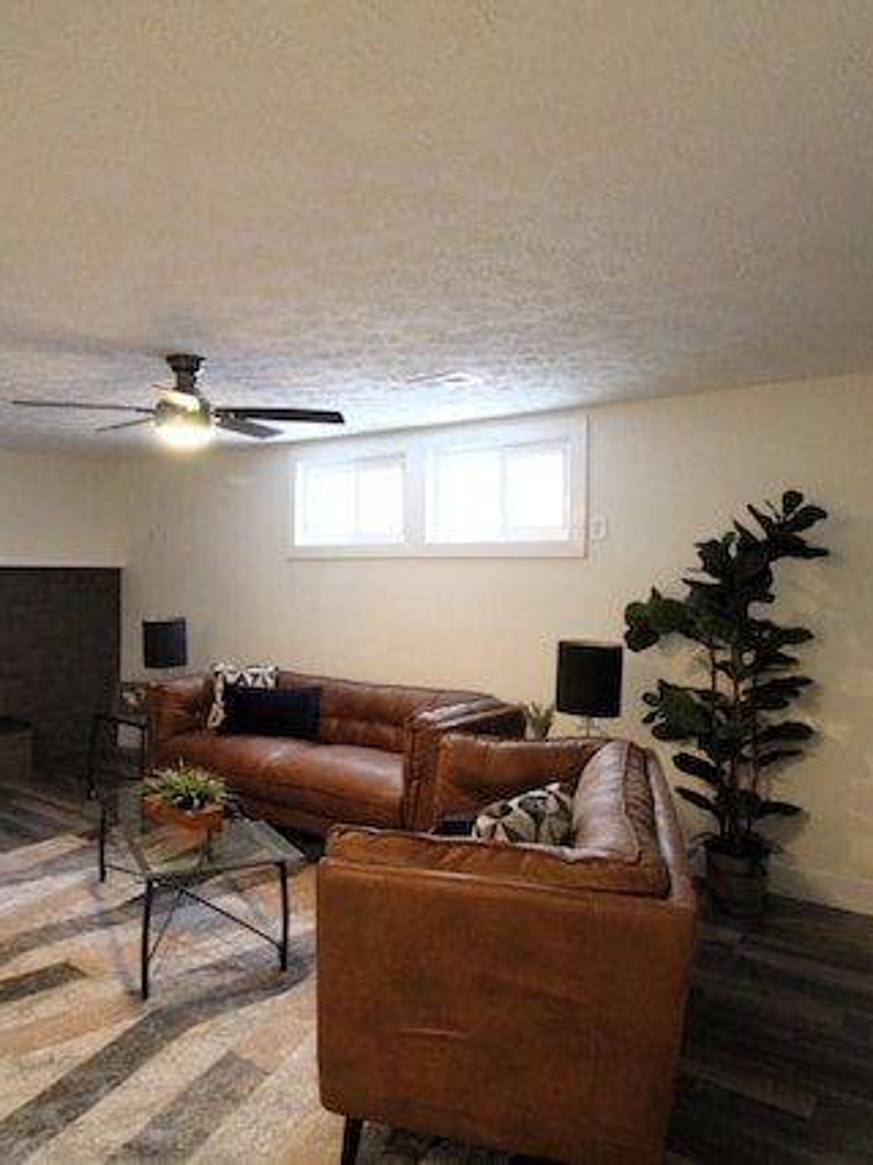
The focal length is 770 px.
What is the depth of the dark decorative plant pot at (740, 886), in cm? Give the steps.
Endpoints: (736, 854), (736, 918)
True size ≈ 28.6 cm
Size in pixels = 918 - 854 = 64 px
Distance from the camera = focal length · true size / size in pixels = 770 · 28.6 / 64 = 344.1 cm
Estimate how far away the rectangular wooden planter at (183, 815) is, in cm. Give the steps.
Endpoints: (142, 807), (225, 818)
True size ≈ 34.1 cm
Size in pixels = √((225 - 142)² + (818 - 807)²) = 84 px
Distance from the camera = focal length · true size / size in pixels = 770 · 34.1 / 84 = 312.6 cm
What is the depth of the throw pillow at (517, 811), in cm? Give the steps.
Endpoints: (473, 821), (573, 826)
True size ≈ 29.5 cm
Size in pixels = √((573 - 473)² + (826 - 821)²) = 100 px
Distance from the camera = focal length · true size / size in pixels = 770 · 29.5 / 100 = 227.2 cm
